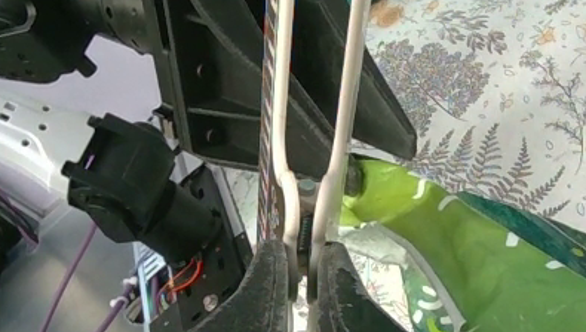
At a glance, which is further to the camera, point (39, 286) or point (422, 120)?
point (39, 286)

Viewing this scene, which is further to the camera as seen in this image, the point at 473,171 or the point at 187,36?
the point at 473,171

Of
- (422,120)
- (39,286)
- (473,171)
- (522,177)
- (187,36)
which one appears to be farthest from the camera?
(39,286)

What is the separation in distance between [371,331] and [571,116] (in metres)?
0.40

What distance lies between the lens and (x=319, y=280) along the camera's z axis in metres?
0.12

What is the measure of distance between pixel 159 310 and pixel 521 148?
35.2cm

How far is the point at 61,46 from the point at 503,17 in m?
0.37

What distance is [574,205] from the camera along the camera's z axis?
39.5 cm

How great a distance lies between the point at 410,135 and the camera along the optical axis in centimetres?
26.0

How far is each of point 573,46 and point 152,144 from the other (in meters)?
0.34

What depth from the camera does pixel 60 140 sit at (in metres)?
0.51

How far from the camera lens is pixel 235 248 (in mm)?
575

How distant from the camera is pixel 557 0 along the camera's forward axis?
51.3 centimetres

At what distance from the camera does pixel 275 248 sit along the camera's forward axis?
0.434 feet

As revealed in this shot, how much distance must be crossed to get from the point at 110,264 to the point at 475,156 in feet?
1.38

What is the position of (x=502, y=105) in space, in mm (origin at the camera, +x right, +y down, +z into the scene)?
(159, -46, 484)

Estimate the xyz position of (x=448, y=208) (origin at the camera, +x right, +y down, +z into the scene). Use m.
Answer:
(0.050, 0.014, 0.205)

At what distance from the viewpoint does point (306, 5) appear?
0.27 metres

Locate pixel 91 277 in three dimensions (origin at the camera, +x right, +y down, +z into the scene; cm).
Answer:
(-22.1, 12.3, 70.9)

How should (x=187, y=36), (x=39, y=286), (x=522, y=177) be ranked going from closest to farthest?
(x=187, y=36)
(x=522, y=177)
(x=39, y=286)

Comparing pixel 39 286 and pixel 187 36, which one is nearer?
pixel 187 36

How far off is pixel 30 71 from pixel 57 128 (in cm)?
15.0

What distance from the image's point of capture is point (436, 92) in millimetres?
537
